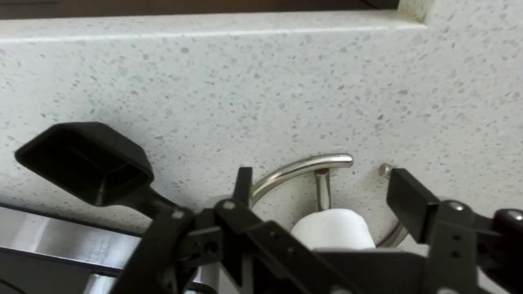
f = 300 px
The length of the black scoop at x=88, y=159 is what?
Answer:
74 millimeters
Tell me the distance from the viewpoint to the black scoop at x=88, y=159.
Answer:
174 millimeters
